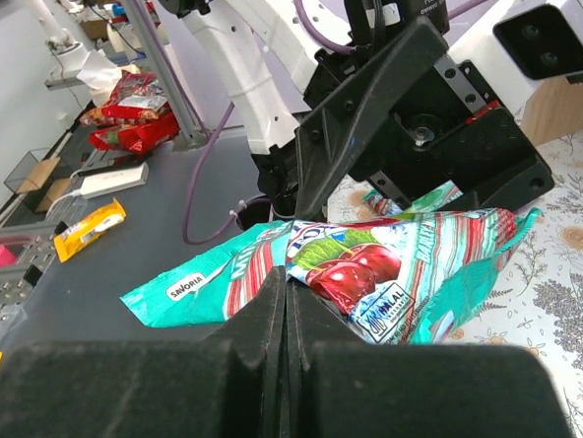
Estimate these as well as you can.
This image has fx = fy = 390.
Input: Which of the point at (x=290, y=341) or the point at (x=14, y=132) is the shorter distance from the camera?
Output: the point at (x=290, y=341)
Input: is the point at (x=33, y=148) further away than 100 inches from cam
Yes or no?
Output: no
Input: Which object has the greater depth, the point at (x=441, y=310) or the point at (x=154, y=47)?
Output: the point at (x=154, y=47)
Input: Which one is farther, camera-wise: the point at (x=111, y=199) or the point at (x=263, y=96)?
Output: the point at (x=111, y=199)
